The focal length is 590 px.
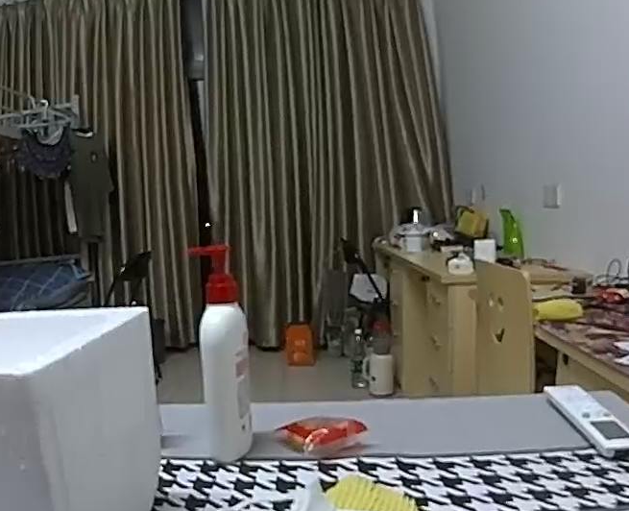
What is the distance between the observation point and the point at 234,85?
3.946 meters

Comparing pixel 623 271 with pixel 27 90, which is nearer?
pixel 623 271

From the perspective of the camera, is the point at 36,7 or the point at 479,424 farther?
the point at 36,7

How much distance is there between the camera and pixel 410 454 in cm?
53.4

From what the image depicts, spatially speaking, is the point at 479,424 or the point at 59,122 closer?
the point at 479,424

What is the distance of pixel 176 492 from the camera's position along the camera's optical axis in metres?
0.463

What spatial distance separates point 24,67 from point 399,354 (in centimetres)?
337.5

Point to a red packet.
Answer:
(321, 434)

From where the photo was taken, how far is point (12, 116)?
9.928 ft

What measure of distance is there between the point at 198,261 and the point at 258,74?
1.377 metres

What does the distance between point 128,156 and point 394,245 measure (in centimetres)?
196.9

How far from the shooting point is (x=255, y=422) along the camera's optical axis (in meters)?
0.631

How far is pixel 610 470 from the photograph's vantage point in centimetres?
47.5

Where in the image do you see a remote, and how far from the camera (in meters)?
(592,420), 0.555 meters

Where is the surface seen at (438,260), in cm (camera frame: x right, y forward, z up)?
(52.2, 245.3, -1.4)

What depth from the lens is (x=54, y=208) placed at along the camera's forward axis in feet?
12.961

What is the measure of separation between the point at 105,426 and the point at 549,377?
106.2 centimetres

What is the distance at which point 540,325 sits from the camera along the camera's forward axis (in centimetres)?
113.4

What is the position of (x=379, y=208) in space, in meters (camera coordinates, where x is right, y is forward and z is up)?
(0.450, 4.047, 0.325)

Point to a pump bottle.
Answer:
(225, 362)
